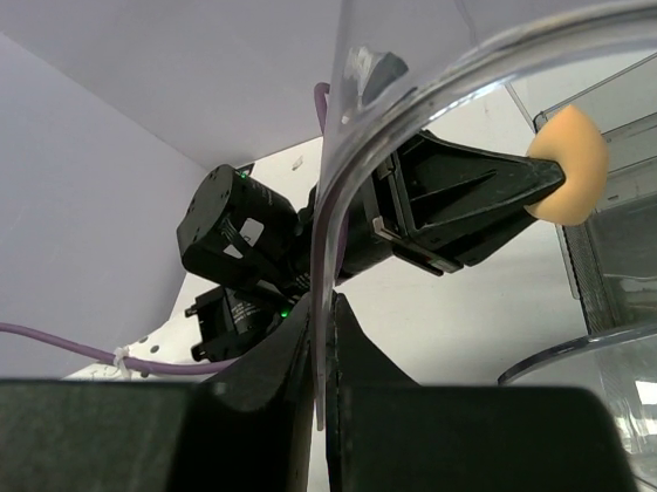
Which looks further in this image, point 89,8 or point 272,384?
point 89,8

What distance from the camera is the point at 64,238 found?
86.0 centimetres

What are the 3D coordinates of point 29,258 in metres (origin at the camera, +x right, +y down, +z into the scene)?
(-0.523, 0.022, 0.815)

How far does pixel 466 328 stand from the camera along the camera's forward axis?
1.564 ft

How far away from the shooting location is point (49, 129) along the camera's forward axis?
0.86 metres

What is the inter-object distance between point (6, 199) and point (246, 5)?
532 mm

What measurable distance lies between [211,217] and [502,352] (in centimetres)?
31.0

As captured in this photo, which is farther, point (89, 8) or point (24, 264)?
point (24, 264)

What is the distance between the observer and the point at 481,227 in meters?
0.25

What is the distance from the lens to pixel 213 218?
0.28 m

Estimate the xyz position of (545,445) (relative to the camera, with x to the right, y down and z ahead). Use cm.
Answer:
(1.5, 1.4, 3.0)

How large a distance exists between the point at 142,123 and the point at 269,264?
0.82 meters

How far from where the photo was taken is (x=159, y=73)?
0.83 meters

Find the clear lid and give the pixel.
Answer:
(356, 141)

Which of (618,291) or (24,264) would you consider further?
(24,264)

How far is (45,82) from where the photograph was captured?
868mm

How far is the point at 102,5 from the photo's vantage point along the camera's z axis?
2.351ft

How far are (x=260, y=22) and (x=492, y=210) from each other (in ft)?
1.84
